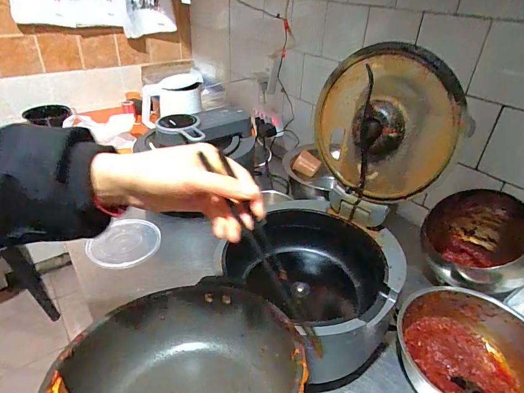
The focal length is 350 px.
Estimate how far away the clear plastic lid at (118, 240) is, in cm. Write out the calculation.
Endpoints: (95, 264), (153, 223)
True size ≈ 17.9 cm
Size in the image = sqrt((153 - 95)^2 + (264 - 223)^2) = 71 px
Depth = focal length * true size / size in the image = 350 * 17.9 / 71 = 88.2 cm
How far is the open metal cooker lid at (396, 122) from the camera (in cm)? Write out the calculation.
Endpoints: (391, 41), (391, 203)
True size ≈ 28.5 cm
Size in the image = 203 - 41 = 162 px
Depth = focal length * true size / size in the image = 350 * 28.5 / 162 = 61.6 cm
